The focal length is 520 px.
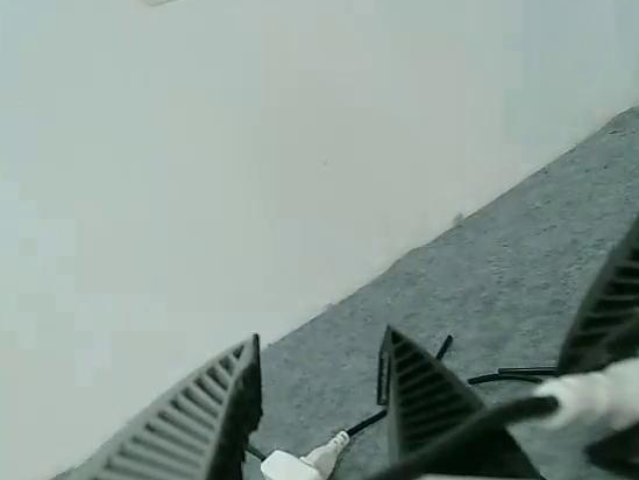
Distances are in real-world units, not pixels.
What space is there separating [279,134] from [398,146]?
134mm

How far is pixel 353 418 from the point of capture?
395 millimetres

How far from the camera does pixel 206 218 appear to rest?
0.48m

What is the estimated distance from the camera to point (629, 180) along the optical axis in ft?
1.84

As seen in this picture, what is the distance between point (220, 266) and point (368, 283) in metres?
0.17

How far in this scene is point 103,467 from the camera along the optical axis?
81 mm

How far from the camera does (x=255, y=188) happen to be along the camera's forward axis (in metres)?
0.50

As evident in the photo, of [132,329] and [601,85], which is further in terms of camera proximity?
[601,85]

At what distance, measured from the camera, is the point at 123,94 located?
0.44 meters

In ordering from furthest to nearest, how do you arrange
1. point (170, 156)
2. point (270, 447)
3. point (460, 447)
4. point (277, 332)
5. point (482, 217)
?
1. point (482, 217)
2. point (277, 332)
3. point (170, 156)
4. point (270, 447)
5. point (460, 447)

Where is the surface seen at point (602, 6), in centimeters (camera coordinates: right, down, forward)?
(34.2, -28.2, 64.9)

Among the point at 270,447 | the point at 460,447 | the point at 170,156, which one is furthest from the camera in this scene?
the point at 170,156

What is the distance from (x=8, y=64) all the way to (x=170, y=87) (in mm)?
121

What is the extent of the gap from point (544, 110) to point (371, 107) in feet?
0.78

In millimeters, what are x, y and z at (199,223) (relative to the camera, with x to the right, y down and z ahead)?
(-110, -15, 481)

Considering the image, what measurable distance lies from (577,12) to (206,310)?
21.69 inches

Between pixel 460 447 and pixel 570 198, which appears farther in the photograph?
pixel 570 198

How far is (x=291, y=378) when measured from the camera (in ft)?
1.55

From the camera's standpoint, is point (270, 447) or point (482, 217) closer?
point (270, 447)

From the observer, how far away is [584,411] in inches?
4.06

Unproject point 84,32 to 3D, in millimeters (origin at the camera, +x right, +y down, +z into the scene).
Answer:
(-186, -165, 422)

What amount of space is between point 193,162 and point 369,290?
226 mm

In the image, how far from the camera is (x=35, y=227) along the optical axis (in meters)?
0.42
